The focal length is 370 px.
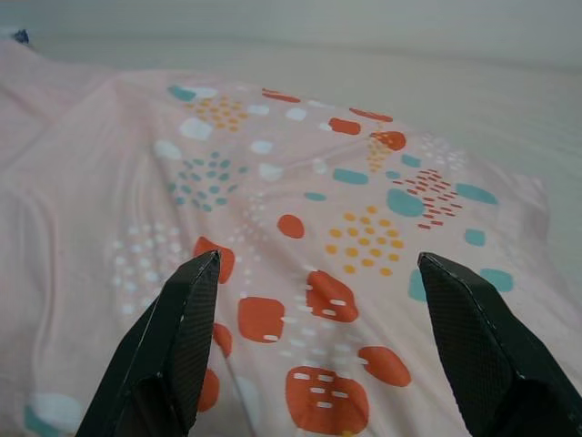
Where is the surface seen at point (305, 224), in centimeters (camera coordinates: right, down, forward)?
(1.1, 0.7, 25.1)

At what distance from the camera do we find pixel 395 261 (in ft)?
0.81

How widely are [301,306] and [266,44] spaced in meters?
0.75

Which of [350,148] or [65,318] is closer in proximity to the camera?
[65,318]

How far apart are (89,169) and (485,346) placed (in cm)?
27.6

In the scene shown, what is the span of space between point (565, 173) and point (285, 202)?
1.770ft

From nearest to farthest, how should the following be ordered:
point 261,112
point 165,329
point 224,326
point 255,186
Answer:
point 165,329, point 224,326, point 255,186, point 261,112

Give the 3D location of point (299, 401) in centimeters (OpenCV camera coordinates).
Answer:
(0.5, 9.7, 19.3)

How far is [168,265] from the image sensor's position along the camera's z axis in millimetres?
229

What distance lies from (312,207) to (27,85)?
0.29 m

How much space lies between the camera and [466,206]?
294mm

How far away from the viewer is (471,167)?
337mm

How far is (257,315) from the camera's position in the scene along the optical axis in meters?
0.21

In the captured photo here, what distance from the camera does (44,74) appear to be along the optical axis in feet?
1.18

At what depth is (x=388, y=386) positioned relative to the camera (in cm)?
19.5

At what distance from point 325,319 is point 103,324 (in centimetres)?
12.6

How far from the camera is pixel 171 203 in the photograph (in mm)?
256

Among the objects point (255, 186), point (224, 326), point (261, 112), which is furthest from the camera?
point (261, 112)

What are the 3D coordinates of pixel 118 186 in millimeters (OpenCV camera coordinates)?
(-122, -20, 265)

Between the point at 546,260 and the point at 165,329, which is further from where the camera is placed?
the point at 546,260

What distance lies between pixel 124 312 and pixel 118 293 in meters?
0.01

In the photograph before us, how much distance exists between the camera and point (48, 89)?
0.34 meters

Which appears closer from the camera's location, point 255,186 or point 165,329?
point 165,329
